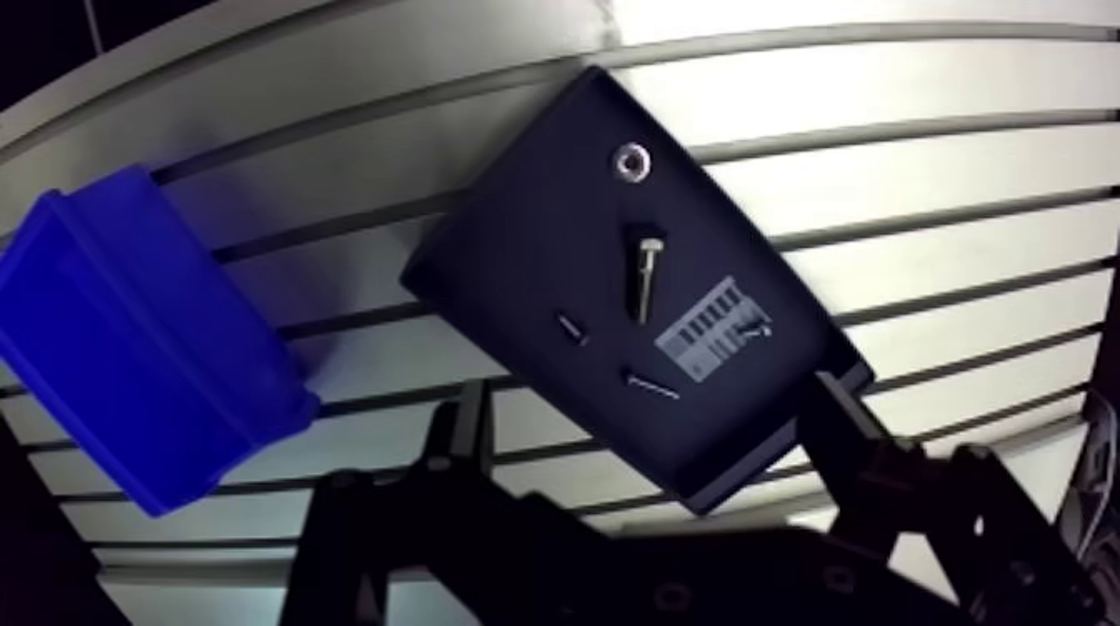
[request] For the thin little screw to reach the black tray at x=534, y=217, which vertical direction in the image does it need to move? Format: JSON
[reply] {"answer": "up"}
[request] On screen, must the black tray at x=534, y=217 move down or up to reach the white label? Format: JSON
[reply] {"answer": "down"}
[request] Looking at the picture, is the black tray at x=534, y=217 down or up from the blue bin at x=135, y=358? Just say which. Format: JSON
[reply] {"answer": "up"}
